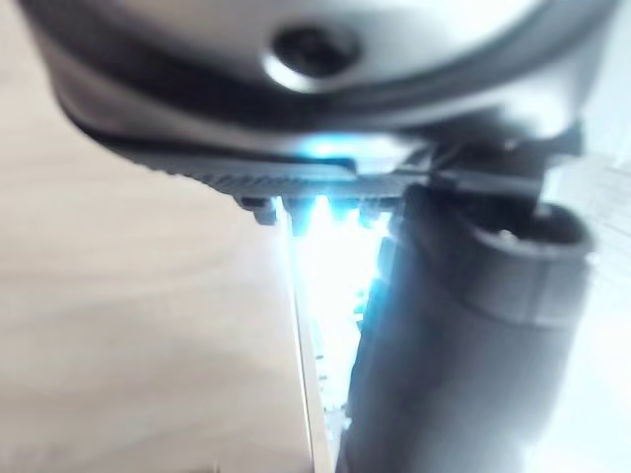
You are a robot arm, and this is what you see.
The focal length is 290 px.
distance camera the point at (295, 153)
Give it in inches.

approx. 1.8 inches

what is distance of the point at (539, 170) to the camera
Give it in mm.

approx. 45 millimetres

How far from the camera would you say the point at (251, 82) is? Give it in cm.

approx. 3.8 centimetres

